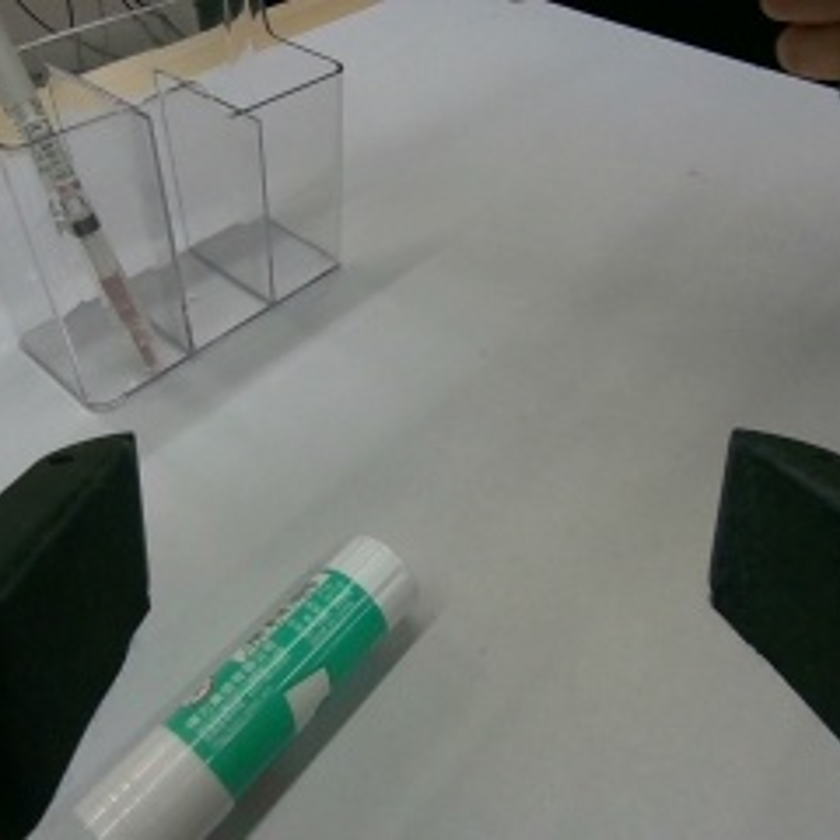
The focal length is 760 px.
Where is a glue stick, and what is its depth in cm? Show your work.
Position in the image: (166, 792)
Edges: (203, 679), (275, 755)
Span in pixels = √((275 - 203)² + (755 - 679)²) = 105 px
Physical span ≈ 2.4 cm
Depth = focal length · physical span / span in pixels = 760 · 2.4 / 105 = 17.4 cm
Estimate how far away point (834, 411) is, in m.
0.28
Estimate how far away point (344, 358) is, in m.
0.29
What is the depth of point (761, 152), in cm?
41.3
